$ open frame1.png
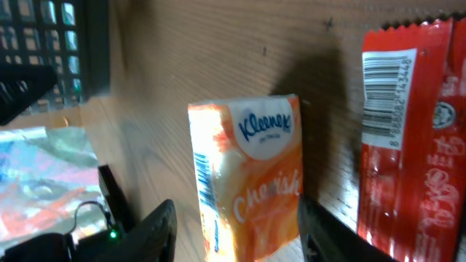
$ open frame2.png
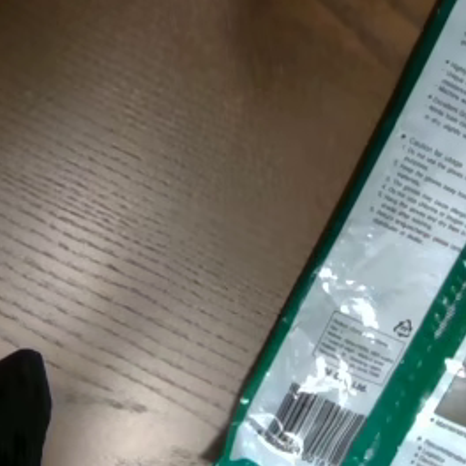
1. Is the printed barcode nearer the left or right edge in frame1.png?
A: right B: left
A
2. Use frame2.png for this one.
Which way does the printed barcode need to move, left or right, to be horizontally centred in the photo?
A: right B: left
B
